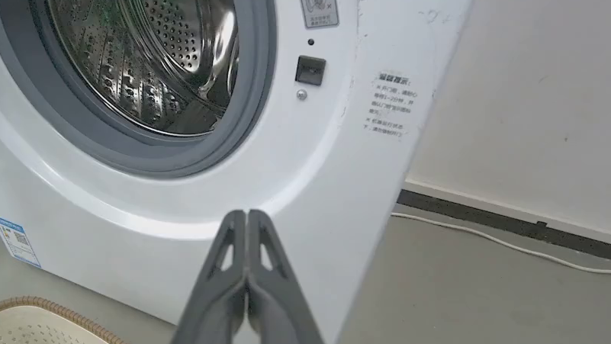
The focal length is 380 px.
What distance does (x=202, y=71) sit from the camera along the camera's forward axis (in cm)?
66.9

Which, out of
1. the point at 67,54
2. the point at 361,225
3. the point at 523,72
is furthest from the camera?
the point at 523,72

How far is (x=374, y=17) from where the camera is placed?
10.78 inches

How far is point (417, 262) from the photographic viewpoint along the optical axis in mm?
836

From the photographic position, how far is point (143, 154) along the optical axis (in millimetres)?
432

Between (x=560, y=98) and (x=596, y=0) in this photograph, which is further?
(x=560, y=98)

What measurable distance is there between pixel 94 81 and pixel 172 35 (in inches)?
8.05

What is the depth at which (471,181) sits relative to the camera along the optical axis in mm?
914

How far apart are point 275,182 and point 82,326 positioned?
321 millimetres

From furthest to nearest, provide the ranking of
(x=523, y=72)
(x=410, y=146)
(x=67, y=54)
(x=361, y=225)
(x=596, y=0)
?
(x=523, y=72) → (x=596, y=0) → (x=67, y=54) → (x=361, y=225) → (x=410, y=146)

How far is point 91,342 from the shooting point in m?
0.434

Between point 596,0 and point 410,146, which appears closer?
point 410,146

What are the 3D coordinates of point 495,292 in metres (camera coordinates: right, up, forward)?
(0.375, -0.242, 0.799)

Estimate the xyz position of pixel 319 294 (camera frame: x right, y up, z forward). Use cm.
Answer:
(1.6, -14.1, 43.3)

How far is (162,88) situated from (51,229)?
0.953ft

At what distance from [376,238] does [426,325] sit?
43.0cm

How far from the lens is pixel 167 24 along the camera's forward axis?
64.3 centimetres

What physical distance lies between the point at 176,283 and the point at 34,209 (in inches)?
9.94

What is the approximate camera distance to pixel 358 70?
294 mm

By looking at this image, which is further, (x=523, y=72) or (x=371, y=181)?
(x=523, y=72)

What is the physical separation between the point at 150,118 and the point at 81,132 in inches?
4.88

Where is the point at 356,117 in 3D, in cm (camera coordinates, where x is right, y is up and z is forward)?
(3.9, 4.3, 31.2)

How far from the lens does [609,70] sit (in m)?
0.745
